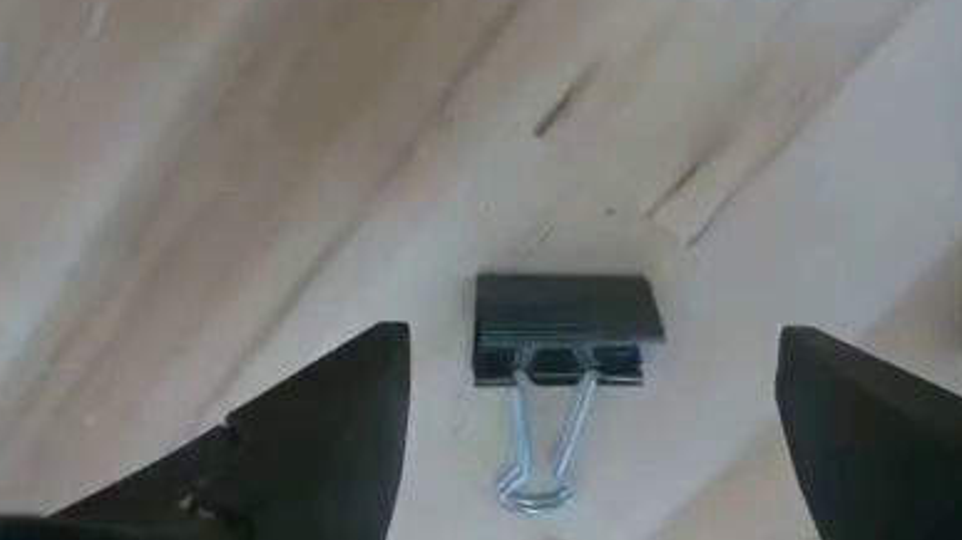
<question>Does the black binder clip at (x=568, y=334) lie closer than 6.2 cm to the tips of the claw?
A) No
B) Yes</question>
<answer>B</answer>
